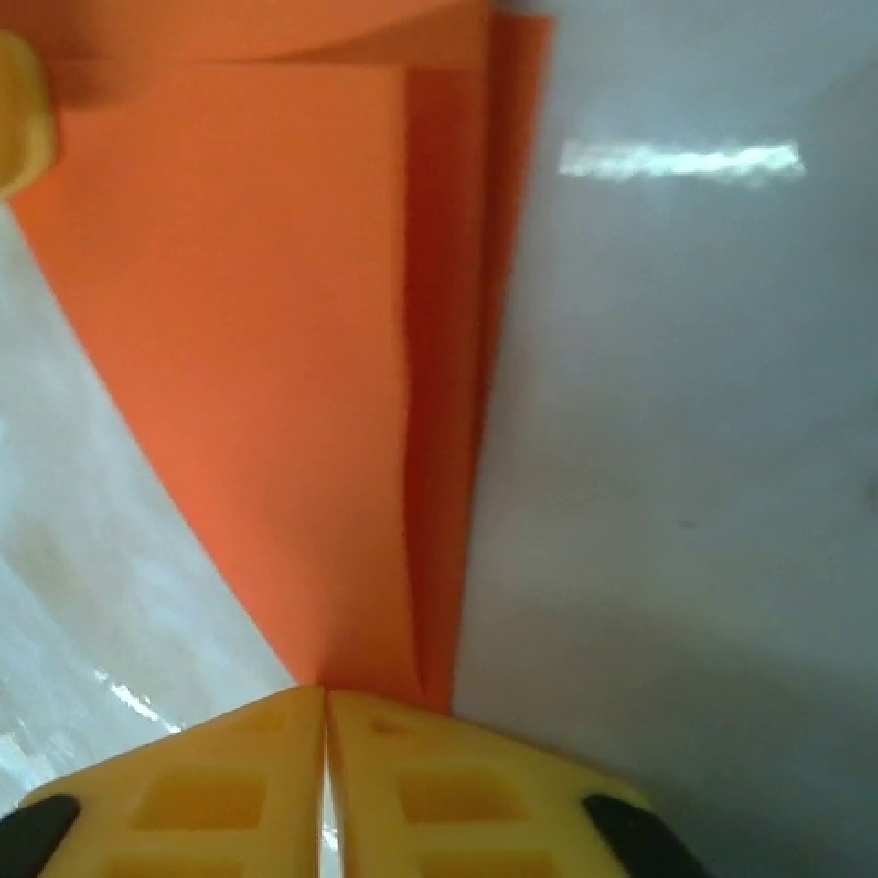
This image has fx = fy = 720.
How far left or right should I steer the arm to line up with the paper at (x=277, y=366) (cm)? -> Left 0.6 centimetres.
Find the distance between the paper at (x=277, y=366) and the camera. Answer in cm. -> 7.5 centimetres.
